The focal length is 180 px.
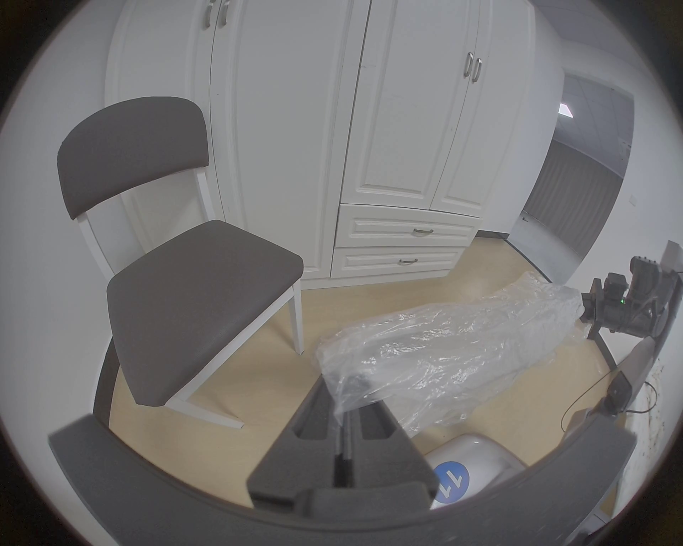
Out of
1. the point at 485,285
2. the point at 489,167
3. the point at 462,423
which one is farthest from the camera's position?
the point at 485,285

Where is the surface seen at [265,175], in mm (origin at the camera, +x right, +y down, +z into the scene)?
(-230, -301, 499)

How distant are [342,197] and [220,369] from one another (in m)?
0.760

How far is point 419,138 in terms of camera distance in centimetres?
51.1

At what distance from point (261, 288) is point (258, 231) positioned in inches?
15.45

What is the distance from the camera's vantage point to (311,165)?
0.515m

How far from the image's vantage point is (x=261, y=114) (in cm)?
37.8

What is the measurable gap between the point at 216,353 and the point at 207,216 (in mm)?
439

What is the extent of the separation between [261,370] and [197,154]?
2.310ft

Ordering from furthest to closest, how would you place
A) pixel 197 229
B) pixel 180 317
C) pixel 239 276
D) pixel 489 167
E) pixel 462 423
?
pixel 489 167
pixel 462 423
pixel 197 229
pixel 239 276
pixel 180 317

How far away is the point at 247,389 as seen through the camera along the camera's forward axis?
0.524 metres

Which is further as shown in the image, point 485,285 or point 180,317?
point 485,285

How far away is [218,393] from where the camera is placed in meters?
0.488

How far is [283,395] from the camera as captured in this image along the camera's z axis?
535 millimetres

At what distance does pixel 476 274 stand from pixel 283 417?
1.483m

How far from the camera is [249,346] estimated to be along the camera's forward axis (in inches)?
25.27

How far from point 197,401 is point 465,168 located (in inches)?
53.12

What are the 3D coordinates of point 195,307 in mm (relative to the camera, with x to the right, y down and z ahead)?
(-242, 56, 255)

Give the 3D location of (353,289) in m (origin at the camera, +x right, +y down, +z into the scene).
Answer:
(0.064, 0.083, 0.945)

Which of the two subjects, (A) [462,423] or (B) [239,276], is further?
(A) [462,423]

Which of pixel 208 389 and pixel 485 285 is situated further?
pixel 485 285

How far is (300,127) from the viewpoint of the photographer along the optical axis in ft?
1.408

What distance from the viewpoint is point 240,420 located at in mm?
422
